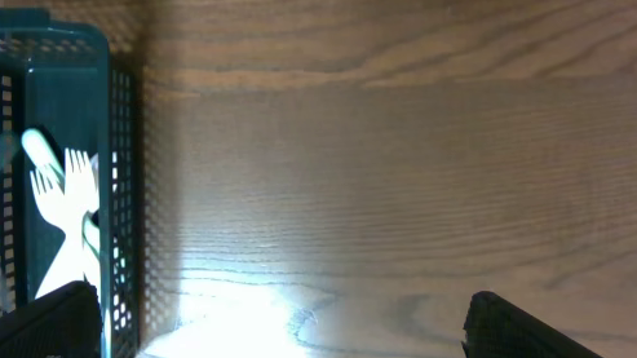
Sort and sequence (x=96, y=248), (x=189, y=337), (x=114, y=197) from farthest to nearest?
(x=189, y=337)
(x=96, y=248)
(x=114, y=197)

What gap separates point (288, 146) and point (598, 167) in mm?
259

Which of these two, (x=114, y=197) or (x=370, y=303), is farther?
(x=370, y=303)

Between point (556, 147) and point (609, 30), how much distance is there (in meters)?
0.104

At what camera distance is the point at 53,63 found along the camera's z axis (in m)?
0.335

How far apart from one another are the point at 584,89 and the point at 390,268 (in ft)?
0.717

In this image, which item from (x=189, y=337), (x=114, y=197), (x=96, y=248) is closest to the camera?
(x=114, y=197)

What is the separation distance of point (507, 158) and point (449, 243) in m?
0.087

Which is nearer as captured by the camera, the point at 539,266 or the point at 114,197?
the point at 114,197

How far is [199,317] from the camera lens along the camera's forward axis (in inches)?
14.49

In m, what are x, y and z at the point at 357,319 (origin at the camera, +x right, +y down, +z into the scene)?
(0.033, 0.122, 0.373)

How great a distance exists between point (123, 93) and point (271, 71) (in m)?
0.122

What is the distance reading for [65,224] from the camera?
0.340 metres

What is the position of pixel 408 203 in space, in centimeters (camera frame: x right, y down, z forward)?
(7.6, 2.1, 36.7)

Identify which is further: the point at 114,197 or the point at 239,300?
the point at 239,300

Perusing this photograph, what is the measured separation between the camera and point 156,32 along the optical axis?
34.8 cm

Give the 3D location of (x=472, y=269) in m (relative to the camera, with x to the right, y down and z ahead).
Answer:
(0.130, 0.077, 0.373)

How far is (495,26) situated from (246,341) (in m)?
0.344

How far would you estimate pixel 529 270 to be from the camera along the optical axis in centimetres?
37.4

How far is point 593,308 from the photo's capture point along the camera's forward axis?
0.378 metres

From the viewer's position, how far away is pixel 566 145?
367 mm

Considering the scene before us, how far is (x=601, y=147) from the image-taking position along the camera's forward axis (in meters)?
0.369

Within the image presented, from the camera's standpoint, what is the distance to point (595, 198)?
0.372m
